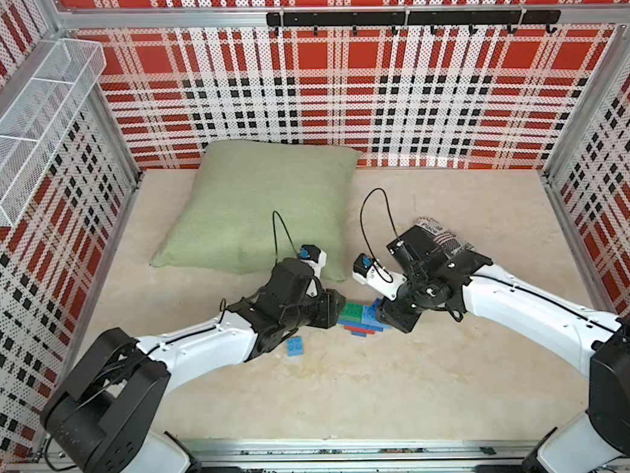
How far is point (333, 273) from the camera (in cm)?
91.9
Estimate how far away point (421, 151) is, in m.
1.270
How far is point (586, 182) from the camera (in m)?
1.125
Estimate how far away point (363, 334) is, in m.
0.928
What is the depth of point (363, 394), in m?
0.858
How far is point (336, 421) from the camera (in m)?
0.830
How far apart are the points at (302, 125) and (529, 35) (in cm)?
57.6
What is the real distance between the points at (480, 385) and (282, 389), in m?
0.388
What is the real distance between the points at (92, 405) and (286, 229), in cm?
41.5
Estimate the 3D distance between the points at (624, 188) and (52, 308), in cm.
126.0
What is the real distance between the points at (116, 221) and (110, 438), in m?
0.867
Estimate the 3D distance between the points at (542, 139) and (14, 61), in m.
1.225
